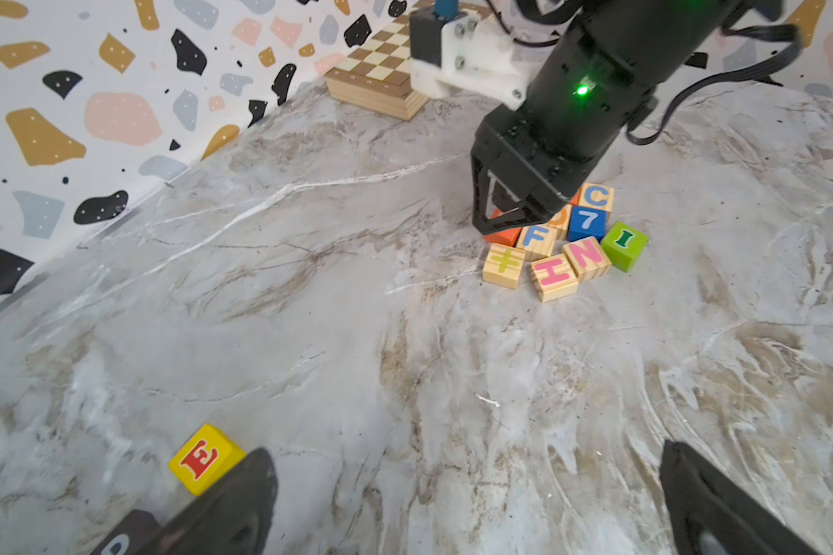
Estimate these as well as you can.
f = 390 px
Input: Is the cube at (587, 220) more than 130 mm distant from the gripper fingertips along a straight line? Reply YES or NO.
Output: YES
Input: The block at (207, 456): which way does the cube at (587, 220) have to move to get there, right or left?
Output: left
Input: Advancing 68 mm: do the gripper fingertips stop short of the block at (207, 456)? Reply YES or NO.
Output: YES
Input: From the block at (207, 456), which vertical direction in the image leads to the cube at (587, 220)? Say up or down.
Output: up
